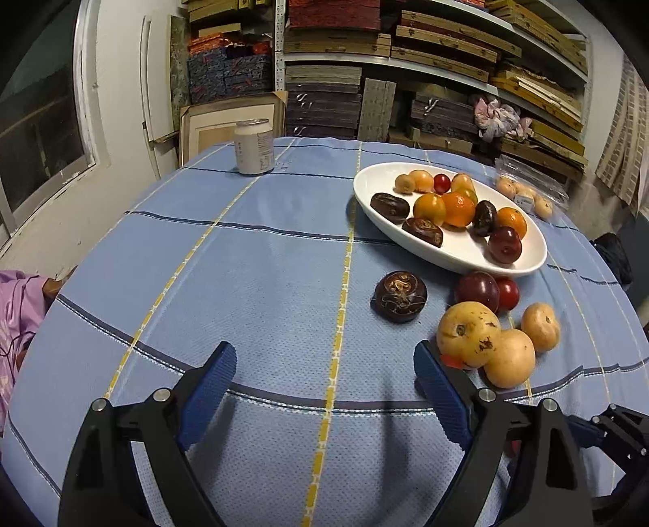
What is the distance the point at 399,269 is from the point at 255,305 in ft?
0.43

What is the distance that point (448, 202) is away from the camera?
251mm

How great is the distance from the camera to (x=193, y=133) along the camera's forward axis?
3.662 feet

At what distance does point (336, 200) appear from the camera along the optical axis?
0.32 m

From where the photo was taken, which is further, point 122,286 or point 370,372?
point 122,286

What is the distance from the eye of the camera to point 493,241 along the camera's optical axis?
21.6cm

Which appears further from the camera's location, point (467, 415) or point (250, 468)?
point (250, 468)

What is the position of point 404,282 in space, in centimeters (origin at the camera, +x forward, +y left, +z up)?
(18.2, -5.9, -0.5)

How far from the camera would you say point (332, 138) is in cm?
54.9

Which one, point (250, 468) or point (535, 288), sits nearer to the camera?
point (250, 468)

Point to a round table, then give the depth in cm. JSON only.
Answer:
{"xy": [252, 259], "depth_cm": 22.7}

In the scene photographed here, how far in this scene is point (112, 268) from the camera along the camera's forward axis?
0.20 m

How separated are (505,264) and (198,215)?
0.37 m

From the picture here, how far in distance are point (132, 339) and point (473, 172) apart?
2.166 feet

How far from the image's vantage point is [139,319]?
16.9 centimetres

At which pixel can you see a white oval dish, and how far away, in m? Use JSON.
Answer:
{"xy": [527, 259], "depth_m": 0.218}

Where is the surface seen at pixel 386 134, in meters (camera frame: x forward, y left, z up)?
(1.172, -0.331, 0.770)

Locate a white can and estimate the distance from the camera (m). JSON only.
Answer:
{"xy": [254, 146], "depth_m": 0.341}

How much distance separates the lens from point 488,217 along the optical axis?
0.23 metres

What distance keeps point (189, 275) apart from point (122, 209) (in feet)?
4.01
